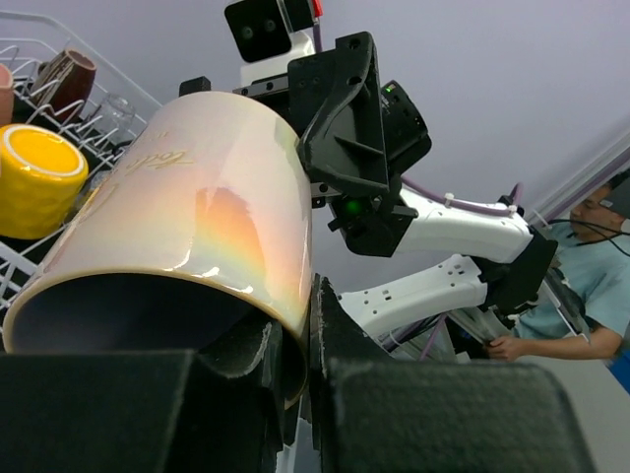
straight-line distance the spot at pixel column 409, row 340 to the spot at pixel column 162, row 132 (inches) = 31.7
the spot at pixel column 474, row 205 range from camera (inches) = 17.4
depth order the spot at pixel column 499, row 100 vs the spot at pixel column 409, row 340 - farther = spot at pixel column 409, row 340
